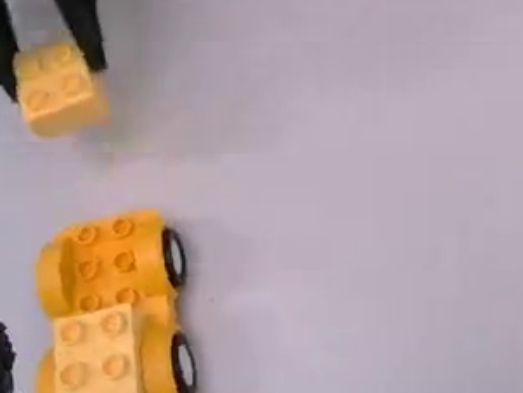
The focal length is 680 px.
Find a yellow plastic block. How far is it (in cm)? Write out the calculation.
Location: (63, 97)
Edge pixels: (45, 45), (73, 131)
Size in pixels = √((73 - 45)² + (131 - 45)²) = 90 px
Real size ≈ 4.1 cm
Distance = focal length · real size / size in pixels = 680 · 4.1 / 90 = 31.0 cm
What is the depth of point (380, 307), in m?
0.304
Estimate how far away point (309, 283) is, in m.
0.311
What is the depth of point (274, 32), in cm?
38.3
